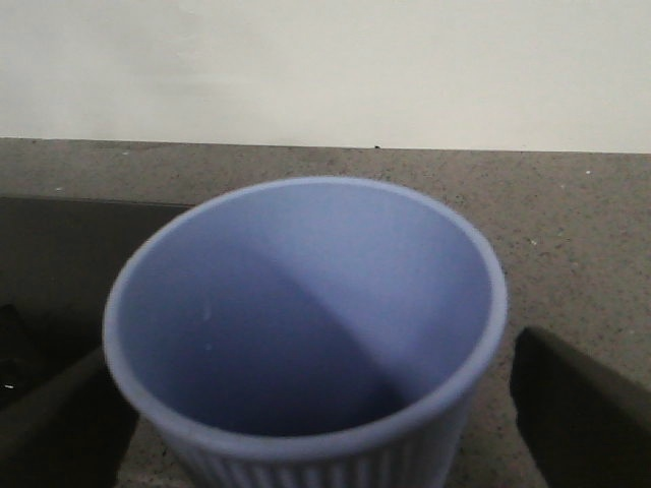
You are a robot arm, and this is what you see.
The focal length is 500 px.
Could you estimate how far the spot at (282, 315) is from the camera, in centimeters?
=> About 14.5 cm.
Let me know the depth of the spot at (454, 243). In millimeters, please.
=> Close to 117 mm.
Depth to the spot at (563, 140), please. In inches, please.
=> Somewhere near 15.0 in.
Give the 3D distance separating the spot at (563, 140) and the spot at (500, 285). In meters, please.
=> I'd say 0.328 m.
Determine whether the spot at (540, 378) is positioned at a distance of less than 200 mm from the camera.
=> yes
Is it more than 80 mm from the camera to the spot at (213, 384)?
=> yes
